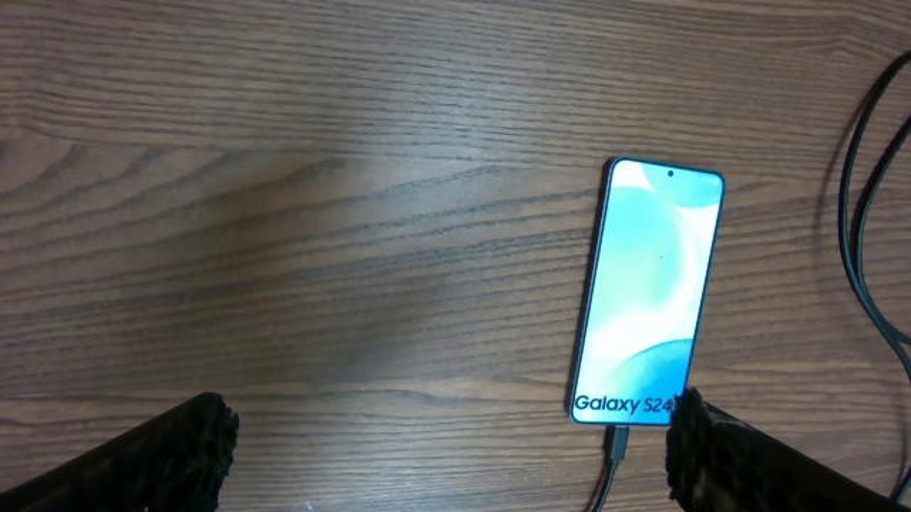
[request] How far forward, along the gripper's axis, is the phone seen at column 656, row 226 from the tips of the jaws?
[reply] ~17.6 centimeters
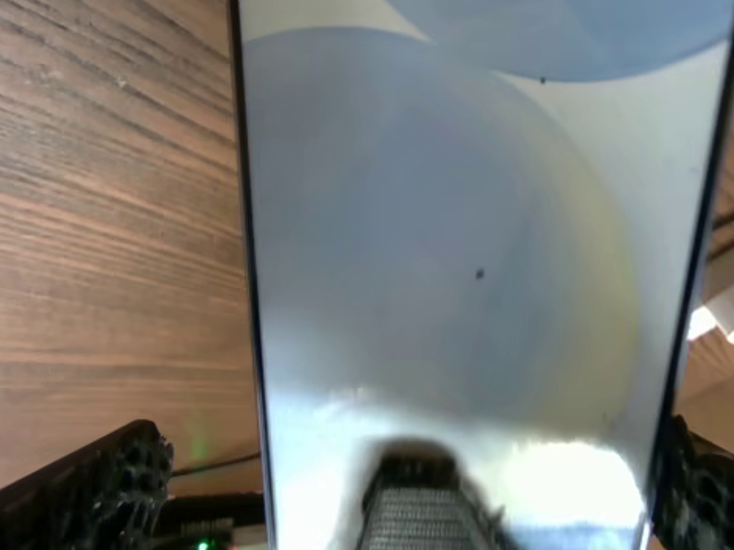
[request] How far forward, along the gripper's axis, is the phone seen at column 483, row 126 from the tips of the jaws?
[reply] ~0.9 centimeters
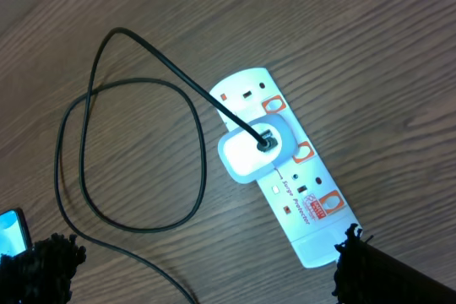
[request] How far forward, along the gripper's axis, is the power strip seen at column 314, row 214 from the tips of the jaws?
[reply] ~14.0 centimeters
